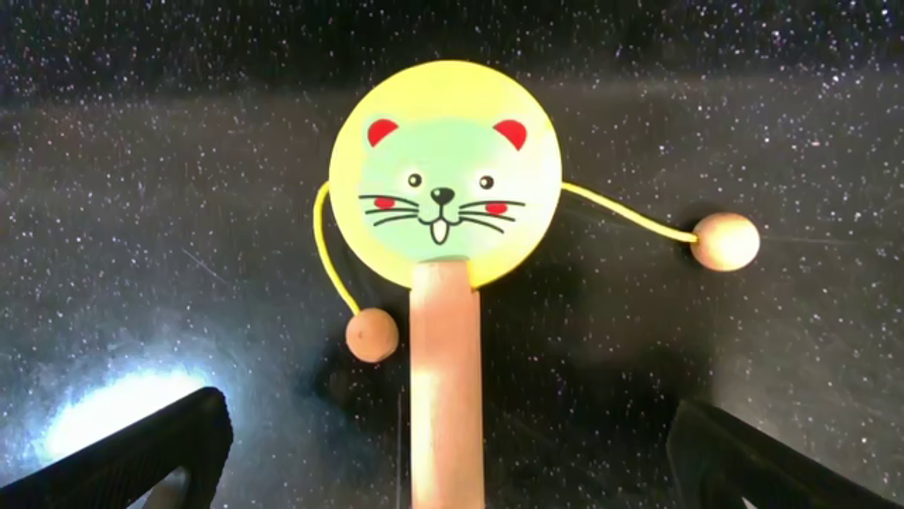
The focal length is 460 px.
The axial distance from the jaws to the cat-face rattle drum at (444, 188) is 12 mm.
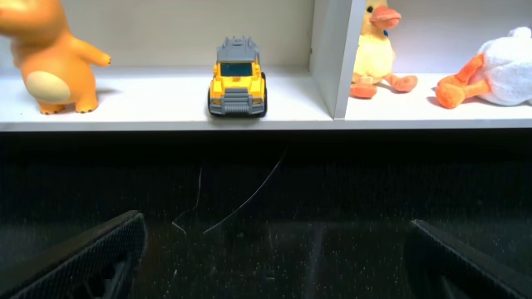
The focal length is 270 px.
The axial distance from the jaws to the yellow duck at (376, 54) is 295 mm.
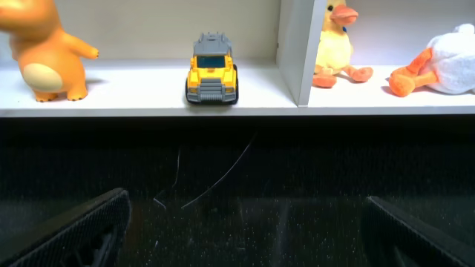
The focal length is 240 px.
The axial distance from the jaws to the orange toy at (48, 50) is 200 mm.
